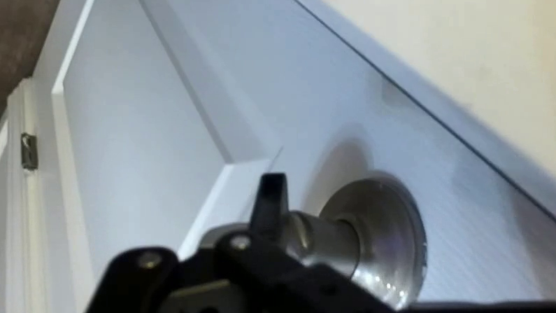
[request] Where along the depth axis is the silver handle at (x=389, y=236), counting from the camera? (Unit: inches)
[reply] 8.1 inches
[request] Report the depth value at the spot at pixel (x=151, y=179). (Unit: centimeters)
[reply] 45.3 centimeters
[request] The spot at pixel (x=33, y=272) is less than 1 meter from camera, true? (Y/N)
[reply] Y
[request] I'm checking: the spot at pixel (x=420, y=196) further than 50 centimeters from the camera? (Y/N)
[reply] N
